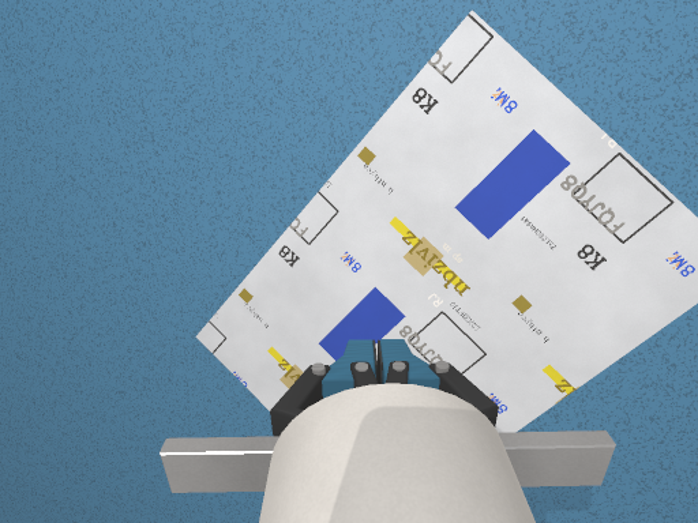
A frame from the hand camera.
What's the distance from my viewpoint to point column 657, row 140?
Answer:
It's roughly 226 mm from the lens.
camera to point column 544, row 241 distance pls
Answer:
Somewhere near 250 mm.
With point column 596, row 10 as zero, what's the depth of point column 4, row 482?
Answer:
Close to 210 mm.
How far is point column 132, row 15 from me, looking through this camera?
Answer:
That's 289 mm.
Range to point column 375, row 33?
Answer:
Close to 251 mm.
